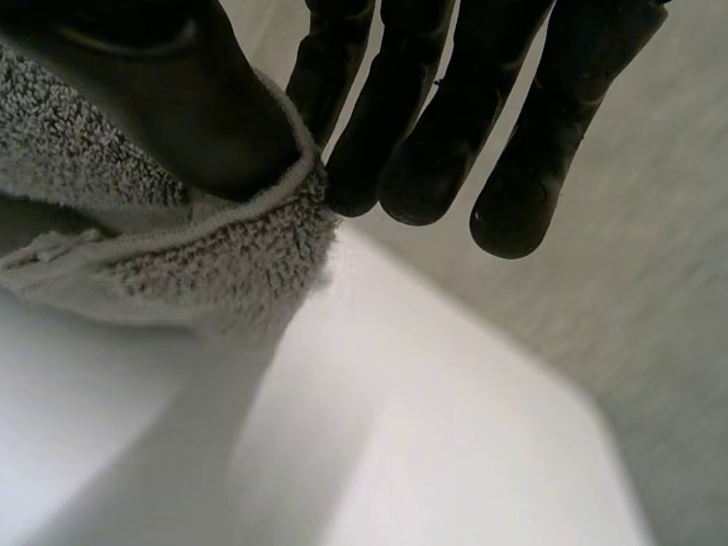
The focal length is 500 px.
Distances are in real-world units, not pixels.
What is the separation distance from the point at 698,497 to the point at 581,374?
225 millimetres

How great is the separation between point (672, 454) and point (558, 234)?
33.3 cm

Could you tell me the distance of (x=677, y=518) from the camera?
69.5 cm

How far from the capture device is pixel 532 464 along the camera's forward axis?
1.513 ft

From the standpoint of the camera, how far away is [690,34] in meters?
0.543

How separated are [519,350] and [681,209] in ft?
0.853

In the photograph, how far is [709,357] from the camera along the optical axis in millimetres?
630

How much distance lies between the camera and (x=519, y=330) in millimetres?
677

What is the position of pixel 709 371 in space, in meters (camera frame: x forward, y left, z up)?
(0.634, -0.431, -0.123)

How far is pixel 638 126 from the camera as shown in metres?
0.579

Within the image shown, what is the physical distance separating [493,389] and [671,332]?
26.4 cm

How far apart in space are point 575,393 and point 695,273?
207 millimetres

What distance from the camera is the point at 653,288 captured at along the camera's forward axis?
0.623 meters

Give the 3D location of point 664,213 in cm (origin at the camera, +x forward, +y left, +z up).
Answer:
(59.8, -35.7, 7.1)

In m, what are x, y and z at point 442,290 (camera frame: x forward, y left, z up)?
(0.688, -0.107, -0.024)

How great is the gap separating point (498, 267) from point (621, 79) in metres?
0.263

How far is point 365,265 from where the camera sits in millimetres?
636

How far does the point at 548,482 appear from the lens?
45.2 centimetres
